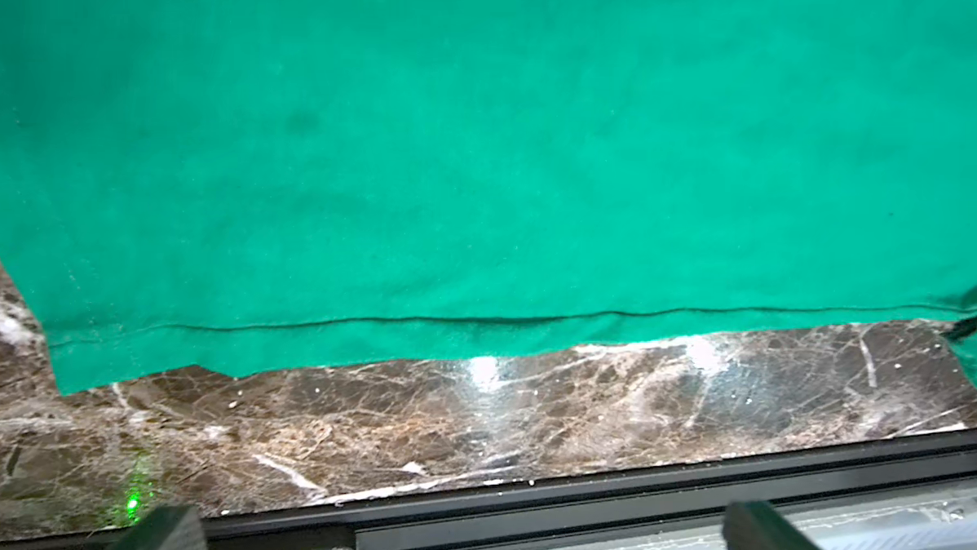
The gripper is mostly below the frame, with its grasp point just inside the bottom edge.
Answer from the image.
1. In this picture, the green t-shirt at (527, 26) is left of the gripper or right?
right
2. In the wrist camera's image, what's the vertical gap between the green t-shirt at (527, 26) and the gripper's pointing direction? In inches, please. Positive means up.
2.6
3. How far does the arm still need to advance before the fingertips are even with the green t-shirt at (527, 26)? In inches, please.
3.1
